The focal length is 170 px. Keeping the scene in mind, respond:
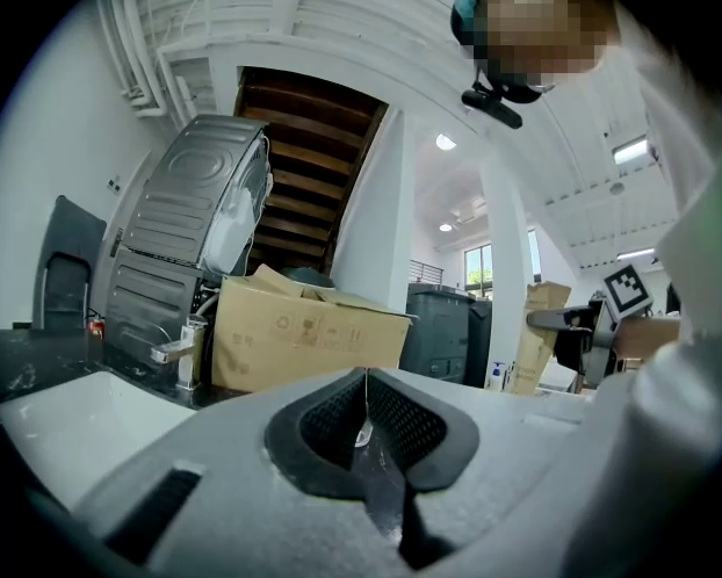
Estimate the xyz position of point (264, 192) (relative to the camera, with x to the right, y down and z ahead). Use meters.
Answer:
(-0.689, -0.678, 1.052)

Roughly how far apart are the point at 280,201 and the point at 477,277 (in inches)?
147.38

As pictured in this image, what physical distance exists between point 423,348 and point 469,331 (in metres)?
0.659

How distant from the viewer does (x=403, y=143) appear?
926 mm

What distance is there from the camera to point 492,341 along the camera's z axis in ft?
3.338

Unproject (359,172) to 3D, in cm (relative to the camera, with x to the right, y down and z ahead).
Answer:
(-2.2, -114.1, 151.7)

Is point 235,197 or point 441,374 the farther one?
point 441,374

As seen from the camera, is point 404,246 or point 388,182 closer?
point 404,246

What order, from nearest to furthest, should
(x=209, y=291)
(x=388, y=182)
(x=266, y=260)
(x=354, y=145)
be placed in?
(x=209, y=291), (x=388, y=182), (x=354, y=145), (x=266, y=260)

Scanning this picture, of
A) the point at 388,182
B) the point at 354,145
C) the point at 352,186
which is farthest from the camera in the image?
the point at 352,186

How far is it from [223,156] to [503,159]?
2057 mm

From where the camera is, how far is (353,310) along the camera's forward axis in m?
0.446

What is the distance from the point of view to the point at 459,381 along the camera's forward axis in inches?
38.69

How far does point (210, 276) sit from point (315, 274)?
79.9 centimetres

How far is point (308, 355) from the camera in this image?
1.376ft

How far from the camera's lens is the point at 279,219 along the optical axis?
6.227ft

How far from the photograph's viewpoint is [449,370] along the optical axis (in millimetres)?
955

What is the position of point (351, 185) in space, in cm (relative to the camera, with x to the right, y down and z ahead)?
(-10.3, -103.9, 159.0)

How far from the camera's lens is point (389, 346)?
486 mm

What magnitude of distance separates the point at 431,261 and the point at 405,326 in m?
3.496

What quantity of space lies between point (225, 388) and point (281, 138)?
76.27 inches

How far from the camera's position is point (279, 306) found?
400 mm

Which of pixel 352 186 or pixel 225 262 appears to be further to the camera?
pixel 352 186
